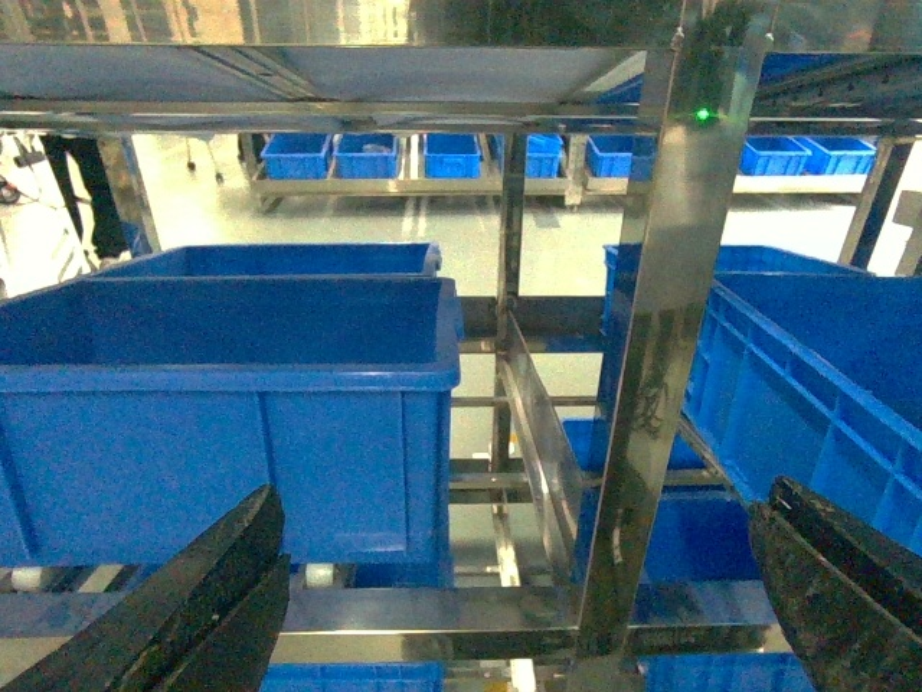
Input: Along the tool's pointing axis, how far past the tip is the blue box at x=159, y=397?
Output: 26.4 cm
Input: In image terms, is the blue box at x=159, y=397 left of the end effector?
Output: yes
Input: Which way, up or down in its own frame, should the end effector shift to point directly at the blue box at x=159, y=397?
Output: down
